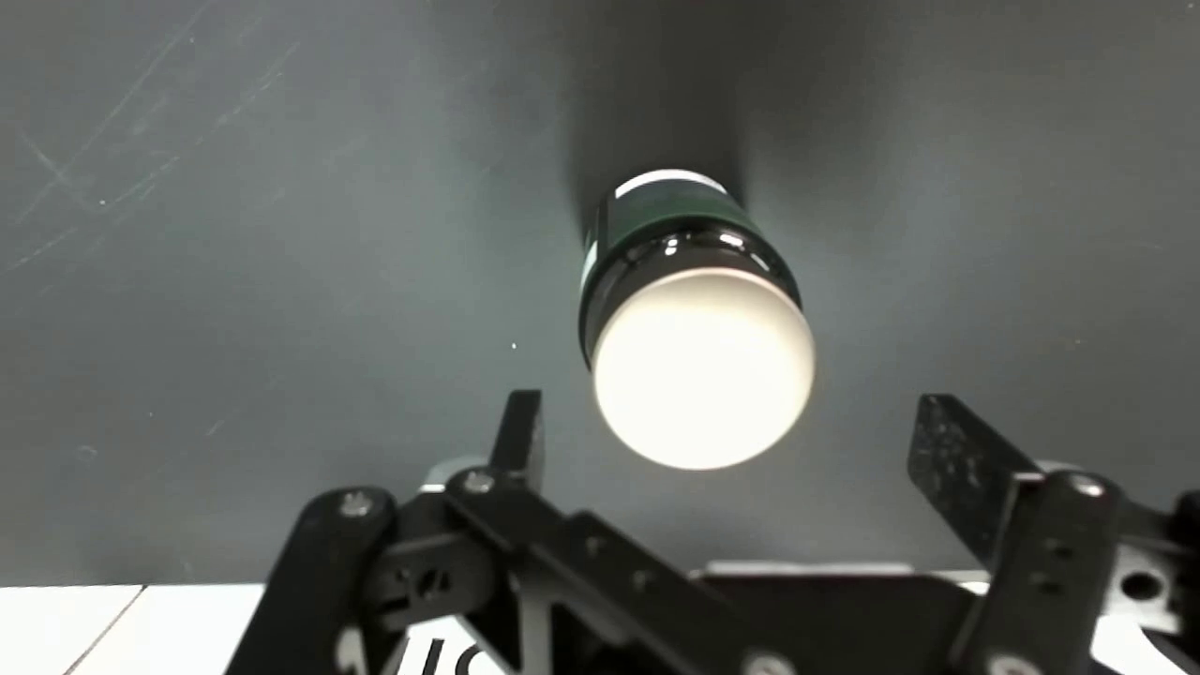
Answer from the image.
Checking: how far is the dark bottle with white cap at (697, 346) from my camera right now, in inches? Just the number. 6.4
